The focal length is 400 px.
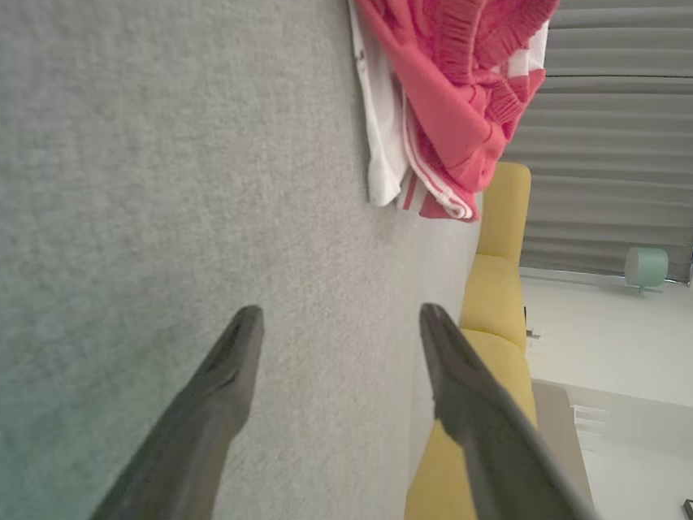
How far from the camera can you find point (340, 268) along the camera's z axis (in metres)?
0.173

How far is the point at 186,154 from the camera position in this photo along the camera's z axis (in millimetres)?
93

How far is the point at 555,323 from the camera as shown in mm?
2528

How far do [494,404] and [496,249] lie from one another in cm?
293.2

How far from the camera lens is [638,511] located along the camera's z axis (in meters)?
1.489

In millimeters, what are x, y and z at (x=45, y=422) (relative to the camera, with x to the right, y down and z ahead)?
(-57, 31, 71)

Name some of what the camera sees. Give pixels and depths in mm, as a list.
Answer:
- garment (443, 97): 178 mm

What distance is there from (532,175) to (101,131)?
379.8 centimetres

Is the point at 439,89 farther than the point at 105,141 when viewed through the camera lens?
Yes

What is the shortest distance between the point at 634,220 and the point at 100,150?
4035 mm

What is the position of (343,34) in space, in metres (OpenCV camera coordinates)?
(-0.001, -0.087, 0.158)

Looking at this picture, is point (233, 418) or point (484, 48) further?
point (484, 48)

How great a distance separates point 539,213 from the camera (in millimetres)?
3502

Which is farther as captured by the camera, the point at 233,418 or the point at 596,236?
the point at 596,236

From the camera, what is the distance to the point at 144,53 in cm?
8.1

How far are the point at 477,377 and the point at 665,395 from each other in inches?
91.76

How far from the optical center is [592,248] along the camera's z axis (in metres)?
3.450

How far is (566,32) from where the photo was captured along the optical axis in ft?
10.154
